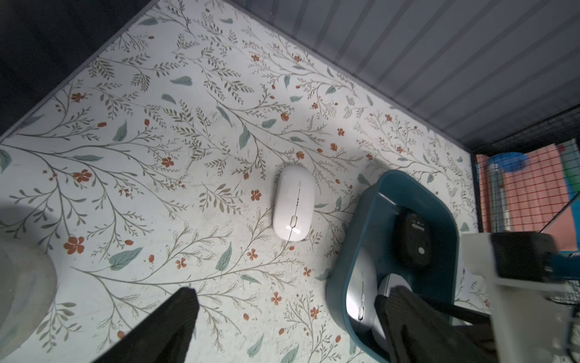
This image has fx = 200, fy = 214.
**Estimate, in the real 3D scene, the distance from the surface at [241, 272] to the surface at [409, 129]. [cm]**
Approximately 45.7 centimeters

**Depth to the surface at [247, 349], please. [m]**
Approximately 0.243 meters

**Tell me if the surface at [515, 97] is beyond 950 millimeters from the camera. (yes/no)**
No

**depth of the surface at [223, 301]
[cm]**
Approximately 25.1 centimeters

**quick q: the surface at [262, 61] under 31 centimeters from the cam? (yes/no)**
No

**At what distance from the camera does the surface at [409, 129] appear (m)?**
Approximately 0.473 meters

